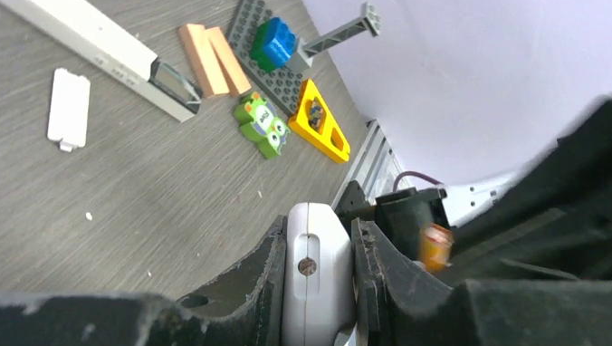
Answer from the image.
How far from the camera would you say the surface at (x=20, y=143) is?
About 26.6 cm.
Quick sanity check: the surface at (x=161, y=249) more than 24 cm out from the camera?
Yes
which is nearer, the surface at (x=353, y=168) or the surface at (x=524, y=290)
The surface at (x=524, y=290), I think.
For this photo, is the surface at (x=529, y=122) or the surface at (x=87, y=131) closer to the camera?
That would be the surface at (x=87, y=131).
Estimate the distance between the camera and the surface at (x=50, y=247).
I'd say 26.2 cm.
